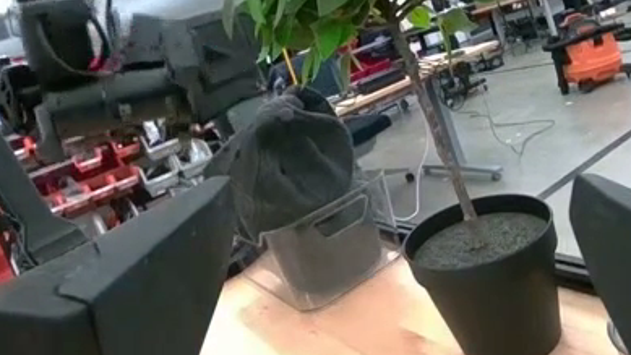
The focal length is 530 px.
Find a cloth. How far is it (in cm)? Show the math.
Position in the image: (284, 159)
Edges: (256, 117), (312, 212)
Size in the image = sqrt((312 - 256)^2 + (212 - 117)^2) = 110 px
Actual size ≈ 13.8 cm
Depth = focal length * actual size / size in the image = 530 * 13.8 / 110 = 66.5 cm
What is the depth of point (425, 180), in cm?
384.6
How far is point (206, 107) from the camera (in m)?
0.522
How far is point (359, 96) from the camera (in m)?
3.036
